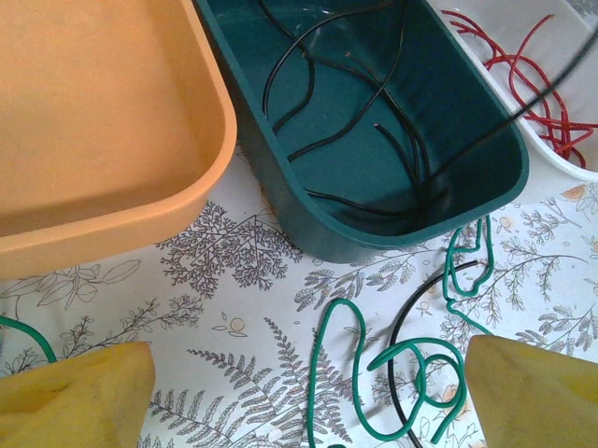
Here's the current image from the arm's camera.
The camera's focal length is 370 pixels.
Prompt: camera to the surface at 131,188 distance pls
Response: 8.2 inches

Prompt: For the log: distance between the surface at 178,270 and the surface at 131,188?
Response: 2.2 inches

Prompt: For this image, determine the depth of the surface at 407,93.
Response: 11.4 inches

